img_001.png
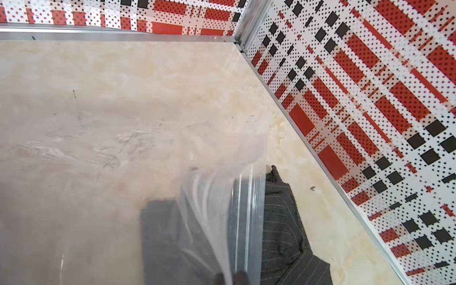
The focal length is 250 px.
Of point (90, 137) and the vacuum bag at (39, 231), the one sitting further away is point (90, 137).
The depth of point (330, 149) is 559 millimeters.
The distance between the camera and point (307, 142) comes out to 598 millimeters.
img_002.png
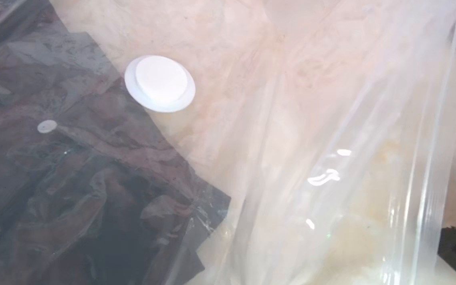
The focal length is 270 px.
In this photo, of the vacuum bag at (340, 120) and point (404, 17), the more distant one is point (404, 17).
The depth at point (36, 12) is 259 millimeters.
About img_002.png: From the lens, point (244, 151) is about 238 millimeters away.
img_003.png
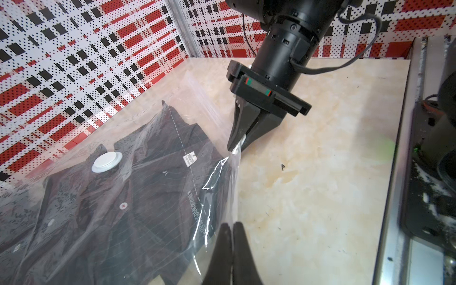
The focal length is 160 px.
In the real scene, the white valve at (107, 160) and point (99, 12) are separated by 482 millimeters, point to point.
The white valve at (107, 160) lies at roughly 322 millimeters from the camera.
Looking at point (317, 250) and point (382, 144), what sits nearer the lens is point (317, 250).
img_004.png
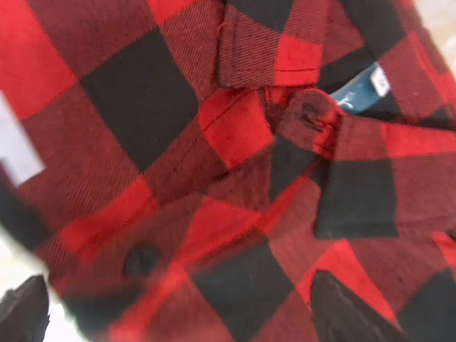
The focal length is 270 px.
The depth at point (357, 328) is 79 millimeters.
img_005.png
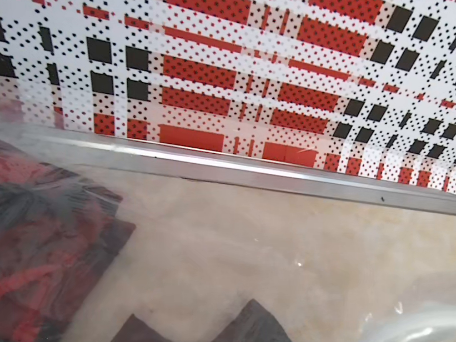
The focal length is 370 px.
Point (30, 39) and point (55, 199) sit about 129 millimeters from each other.
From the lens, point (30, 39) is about 381 millimeters away.
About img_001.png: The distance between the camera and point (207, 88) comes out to 483 millimeters.
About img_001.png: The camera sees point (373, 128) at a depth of 482 millimeters.
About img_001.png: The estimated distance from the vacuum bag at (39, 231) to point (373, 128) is 528 millimeters.
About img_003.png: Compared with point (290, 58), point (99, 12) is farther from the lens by 338 millimeters.
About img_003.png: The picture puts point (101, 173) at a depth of 322 millimeters.
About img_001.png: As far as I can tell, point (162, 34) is 536 millimeters from the camera.
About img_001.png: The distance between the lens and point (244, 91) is 523 millimeters.
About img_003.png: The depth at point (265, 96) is 171 millimeters.
